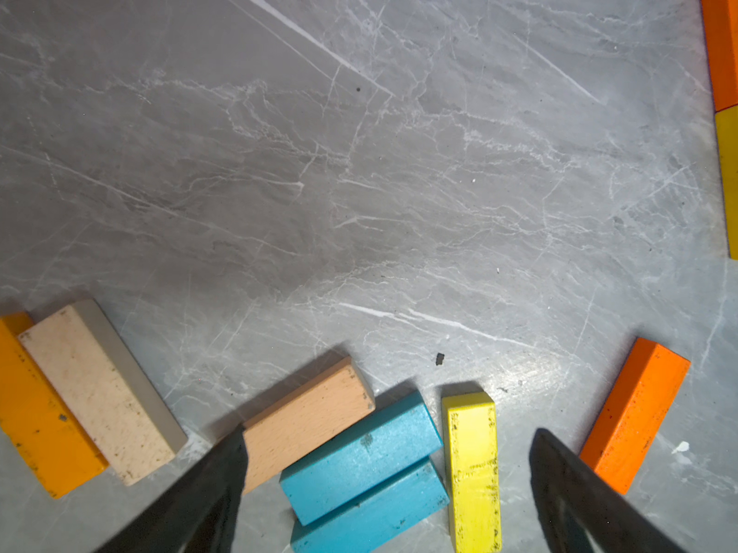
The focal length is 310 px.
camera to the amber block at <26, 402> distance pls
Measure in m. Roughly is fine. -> 0.15
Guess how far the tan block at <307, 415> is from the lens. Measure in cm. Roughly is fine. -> 17
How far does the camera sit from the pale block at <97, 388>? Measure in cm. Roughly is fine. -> 15
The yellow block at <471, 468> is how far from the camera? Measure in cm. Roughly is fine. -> 18
